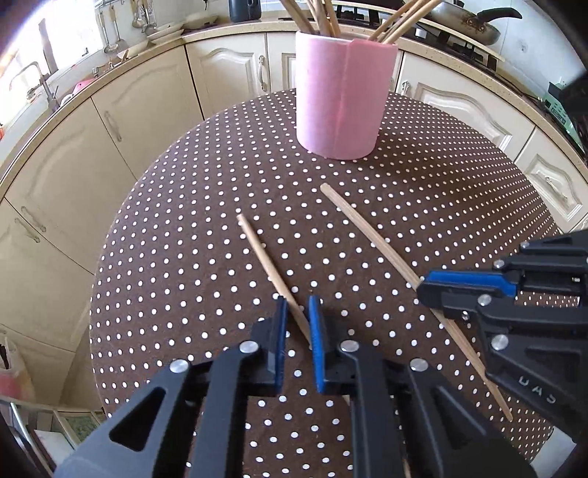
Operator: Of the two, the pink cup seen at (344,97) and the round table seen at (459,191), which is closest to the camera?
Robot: The pink cup.
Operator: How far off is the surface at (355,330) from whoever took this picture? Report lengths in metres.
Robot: About 0.121 m.
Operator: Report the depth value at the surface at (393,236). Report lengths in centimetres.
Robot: About 15.0 cm.
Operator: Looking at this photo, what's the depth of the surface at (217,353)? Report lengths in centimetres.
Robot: About 11.5 cm.
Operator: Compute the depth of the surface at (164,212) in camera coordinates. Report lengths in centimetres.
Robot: About 16.5 cm.
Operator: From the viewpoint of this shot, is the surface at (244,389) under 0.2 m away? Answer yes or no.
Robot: Yes.
